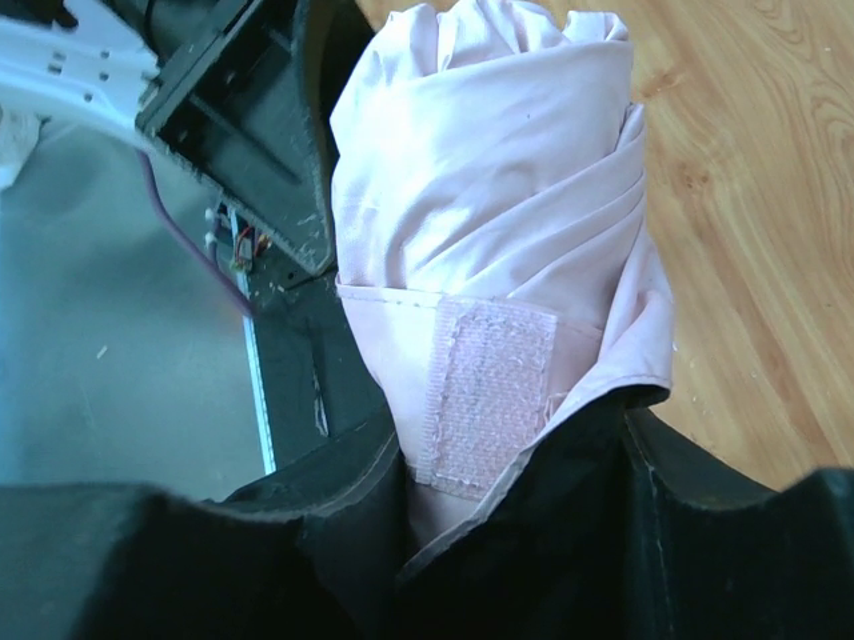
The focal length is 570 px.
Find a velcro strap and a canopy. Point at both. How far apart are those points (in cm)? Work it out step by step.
Velcro strap: at (494, 387), depth ≈ 9.0 cm
Canopy: at (487, 200), depth ≈ 9.0 cm
Difference across the image ≈ 2.9 cm
Depth difference = 9.0 − 9.0 = 0.0 cm
Straight-line distance = √(difference across the image² + depth difference²) = √(2.9² + 0.0²) = 2.9 cm
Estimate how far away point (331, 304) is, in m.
0.49
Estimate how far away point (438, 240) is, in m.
0.09
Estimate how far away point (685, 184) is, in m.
0.42
